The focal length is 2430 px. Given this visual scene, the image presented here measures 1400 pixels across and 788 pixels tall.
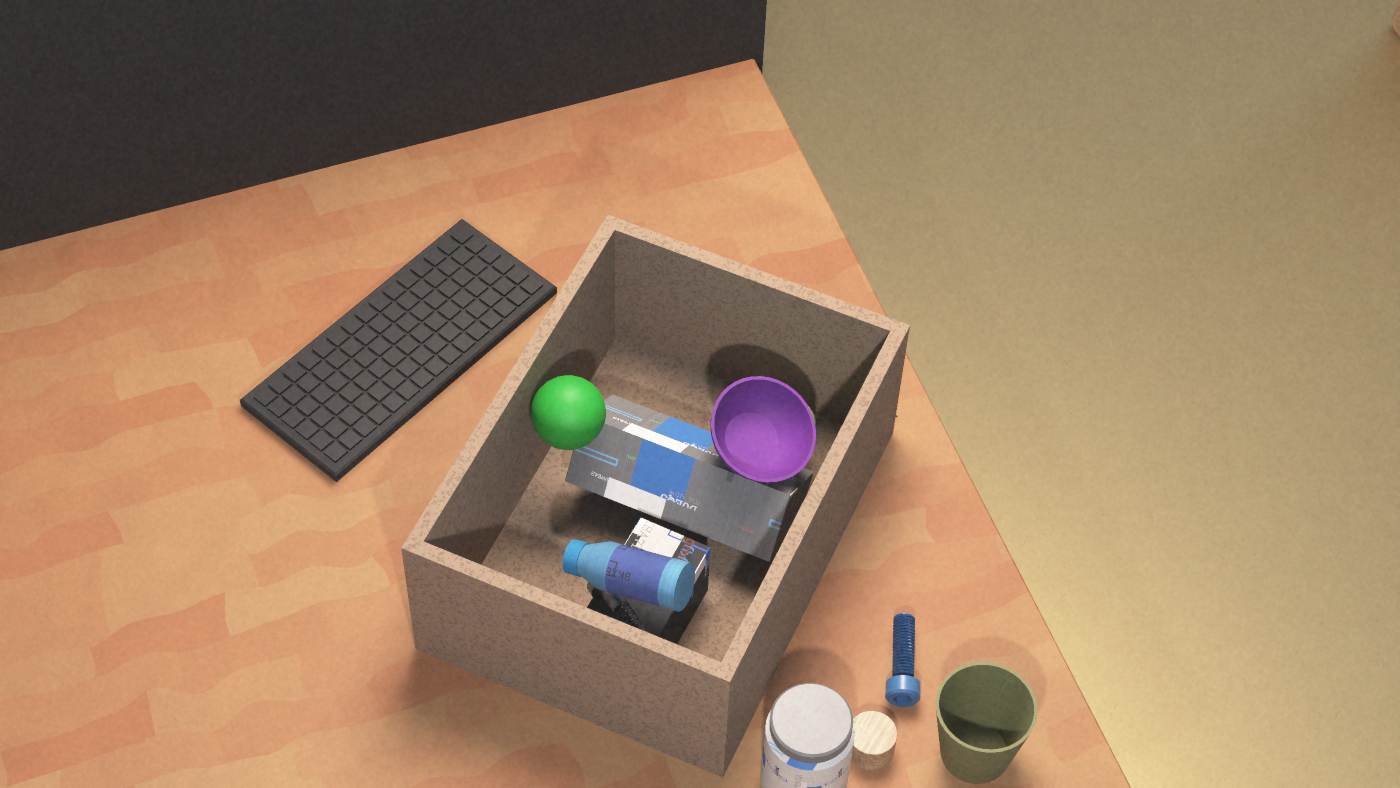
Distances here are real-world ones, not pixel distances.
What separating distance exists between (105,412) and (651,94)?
66.3 centimetres

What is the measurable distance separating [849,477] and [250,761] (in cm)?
57.9

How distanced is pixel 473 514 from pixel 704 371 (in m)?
0.318

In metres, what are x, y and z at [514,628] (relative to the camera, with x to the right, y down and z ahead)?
(-0.157, 0.198, 2.053)

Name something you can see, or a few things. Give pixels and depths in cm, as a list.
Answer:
- bolt (903, 664): 214.3 cm
- jar (808, 739): 199.2 cm

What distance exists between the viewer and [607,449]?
2196 millimetres

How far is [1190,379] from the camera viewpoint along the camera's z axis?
3175 millimetres

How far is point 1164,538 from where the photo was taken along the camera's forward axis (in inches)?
119.33

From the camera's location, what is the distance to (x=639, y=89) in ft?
8.417

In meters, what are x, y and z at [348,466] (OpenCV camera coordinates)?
(-0.328, 0.068, 2.266)

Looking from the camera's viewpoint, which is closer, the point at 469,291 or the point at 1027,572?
the point at 469,291

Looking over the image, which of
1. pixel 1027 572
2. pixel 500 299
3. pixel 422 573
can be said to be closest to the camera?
pixel 422 573

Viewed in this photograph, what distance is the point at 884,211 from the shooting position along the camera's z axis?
3.329 metres

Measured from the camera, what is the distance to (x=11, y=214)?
238.4 cm

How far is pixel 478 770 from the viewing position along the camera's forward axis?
2.099 metres

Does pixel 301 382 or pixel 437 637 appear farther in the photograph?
pixel 301 382

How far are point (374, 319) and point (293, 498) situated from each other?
0.207 meters

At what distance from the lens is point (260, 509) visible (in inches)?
88.53
